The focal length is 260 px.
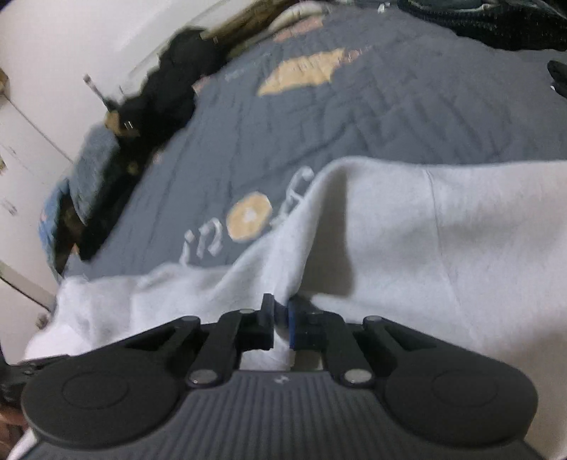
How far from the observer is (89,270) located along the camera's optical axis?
52.3 centimetres

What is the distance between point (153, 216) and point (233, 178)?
193mm

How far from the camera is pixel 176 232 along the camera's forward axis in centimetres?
37.3

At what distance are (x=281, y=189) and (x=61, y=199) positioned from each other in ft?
3.757

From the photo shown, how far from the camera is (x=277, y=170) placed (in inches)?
12.66

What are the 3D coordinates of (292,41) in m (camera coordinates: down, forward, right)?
(-0.650, 0.701, 0.041)

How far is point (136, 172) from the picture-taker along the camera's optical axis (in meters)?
0.618

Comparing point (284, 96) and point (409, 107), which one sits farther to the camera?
point (284, 96)

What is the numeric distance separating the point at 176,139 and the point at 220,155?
1.037ft

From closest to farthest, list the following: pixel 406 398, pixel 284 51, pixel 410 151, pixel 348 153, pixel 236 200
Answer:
1. pixel 406 398
2. pixel 410 151
3. pixel 348 153
4. pixel 236 200
5. pixel 284 51

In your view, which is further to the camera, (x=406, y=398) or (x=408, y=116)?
(x=408, y=116)

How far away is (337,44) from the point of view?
0.508 m

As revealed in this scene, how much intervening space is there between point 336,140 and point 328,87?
0.167m

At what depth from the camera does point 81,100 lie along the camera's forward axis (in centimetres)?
140.3

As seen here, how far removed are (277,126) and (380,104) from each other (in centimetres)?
16.9

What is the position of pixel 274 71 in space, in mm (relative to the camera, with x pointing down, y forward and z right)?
(-429, 585, -17)

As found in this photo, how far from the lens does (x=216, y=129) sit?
52.8 centimetres

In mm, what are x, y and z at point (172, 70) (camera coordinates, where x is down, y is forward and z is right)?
(-808, 1017, -525)

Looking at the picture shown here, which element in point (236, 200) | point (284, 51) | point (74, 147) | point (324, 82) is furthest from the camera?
point (74, 147)

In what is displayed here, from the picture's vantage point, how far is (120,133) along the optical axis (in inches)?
22.67

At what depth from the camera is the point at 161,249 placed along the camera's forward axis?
1.210ft

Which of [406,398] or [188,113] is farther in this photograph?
[188,113]

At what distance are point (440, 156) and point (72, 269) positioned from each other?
950mm
